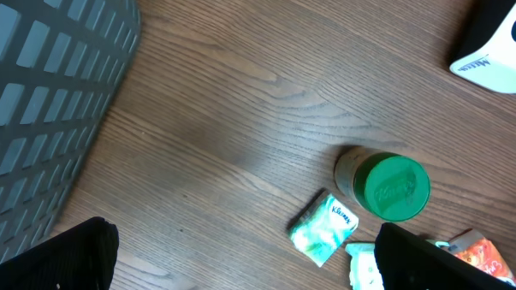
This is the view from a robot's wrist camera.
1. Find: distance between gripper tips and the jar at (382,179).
Roughly 21.6 centimeters.
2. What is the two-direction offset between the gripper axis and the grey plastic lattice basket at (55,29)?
Left by 11.0 centimeters, up by 5.8 centimeters.
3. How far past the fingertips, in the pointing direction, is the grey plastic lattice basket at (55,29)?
Roughly 10.2 centimeters.
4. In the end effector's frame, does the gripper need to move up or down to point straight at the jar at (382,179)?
Down.
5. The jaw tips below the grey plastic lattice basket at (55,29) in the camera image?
Yes.
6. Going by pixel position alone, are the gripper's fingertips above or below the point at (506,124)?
Below.
